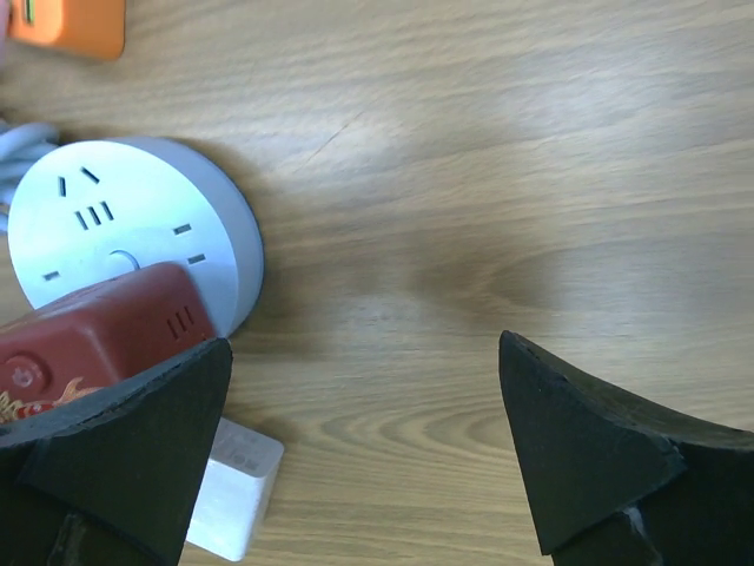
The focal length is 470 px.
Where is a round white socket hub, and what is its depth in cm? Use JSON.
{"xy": [106, 209], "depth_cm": 17.9}
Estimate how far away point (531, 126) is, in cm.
17.4
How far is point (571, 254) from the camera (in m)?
0.183
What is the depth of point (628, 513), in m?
0.071
